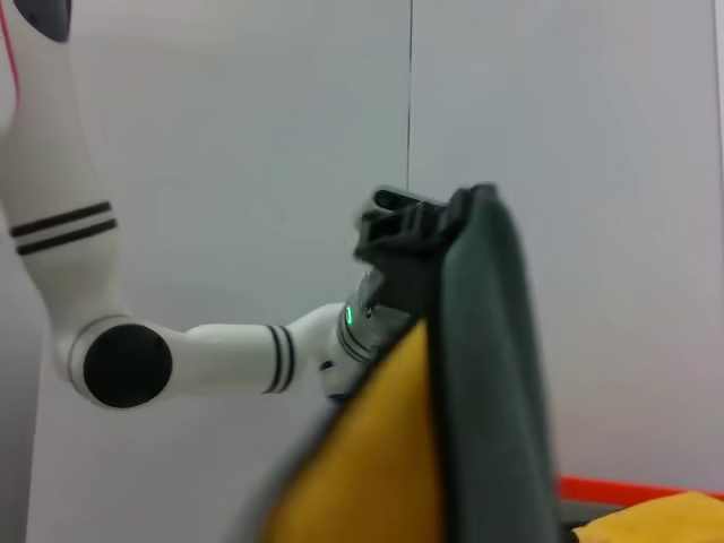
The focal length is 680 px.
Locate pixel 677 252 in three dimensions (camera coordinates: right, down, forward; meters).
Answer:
(0.369, -0.025, 0.831)

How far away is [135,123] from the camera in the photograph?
31.66 inches

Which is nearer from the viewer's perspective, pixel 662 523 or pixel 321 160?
pixel 662 523

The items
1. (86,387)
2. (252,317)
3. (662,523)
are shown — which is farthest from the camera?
(252,317)

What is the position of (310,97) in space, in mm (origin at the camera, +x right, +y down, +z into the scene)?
(-72, -213, 831)

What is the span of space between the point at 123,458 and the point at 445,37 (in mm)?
623

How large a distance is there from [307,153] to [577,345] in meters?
0.40

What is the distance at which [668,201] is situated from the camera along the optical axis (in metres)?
0.84

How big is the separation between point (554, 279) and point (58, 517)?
61.6 centimetres

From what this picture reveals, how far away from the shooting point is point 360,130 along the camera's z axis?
32.79 inches

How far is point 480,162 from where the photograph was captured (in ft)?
2.75

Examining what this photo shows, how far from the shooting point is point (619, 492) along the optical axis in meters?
0.74

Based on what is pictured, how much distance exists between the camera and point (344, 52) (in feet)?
2.76

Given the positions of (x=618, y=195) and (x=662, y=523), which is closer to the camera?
(x=662, y=523)

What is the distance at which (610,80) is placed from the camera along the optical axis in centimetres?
86.3

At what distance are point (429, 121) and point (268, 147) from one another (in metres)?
0.20

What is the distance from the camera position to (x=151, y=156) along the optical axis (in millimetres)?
802

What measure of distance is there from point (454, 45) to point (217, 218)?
362 millimetres

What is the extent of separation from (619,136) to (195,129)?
0.52 meters

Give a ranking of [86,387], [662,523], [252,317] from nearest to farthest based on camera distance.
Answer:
[86,387]
[662,523]
[252,317]

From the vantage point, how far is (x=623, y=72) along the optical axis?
86.6 cm

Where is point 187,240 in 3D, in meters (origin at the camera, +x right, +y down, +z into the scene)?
(-0.211, -0.039, 0.795)
